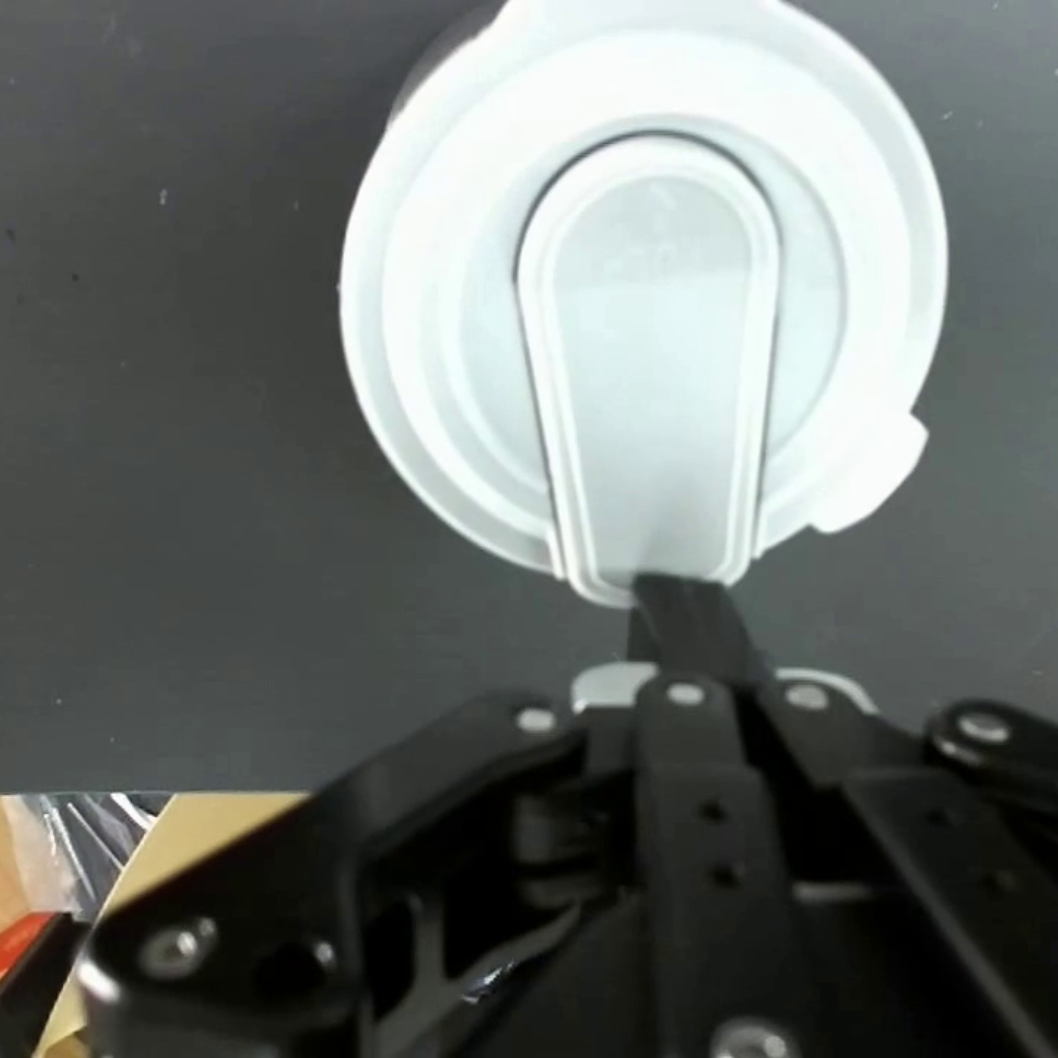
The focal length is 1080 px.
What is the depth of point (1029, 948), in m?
0.08
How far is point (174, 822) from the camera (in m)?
0.73
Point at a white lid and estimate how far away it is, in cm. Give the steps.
Location: (645, 244)
Edge pixels: (343, 302), (942, 302)
Size in the image = 942 - 343 = 599 px
Real size: about 8.6 cm
Distance = focal length * real size / size in the image = 1080 * 8.6 / 599 = 15.5 cm
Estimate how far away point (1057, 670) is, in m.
0.47
